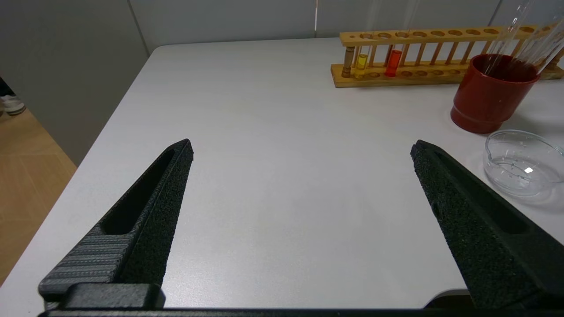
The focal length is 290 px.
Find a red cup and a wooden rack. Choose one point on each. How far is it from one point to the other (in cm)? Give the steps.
Red cup: at (488, 97), depth: about 37.3 cm
Wooden rack: at (417, 71), depth: about 51.2 cm
Offset across the image: about 7.9 cm
Depth offset = 51.2 - 37.3 = 13.9 cm
Total distance = sqrt(offset across the image^2 + depth offset^2) = sqrt(7.9^2 + 13.9^2) = 16.0 cm
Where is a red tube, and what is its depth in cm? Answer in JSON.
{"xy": [396, 53], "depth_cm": 49.4}
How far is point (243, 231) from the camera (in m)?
0.32
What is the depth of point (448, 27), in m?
0.66
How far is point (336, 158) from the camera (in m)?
0.38
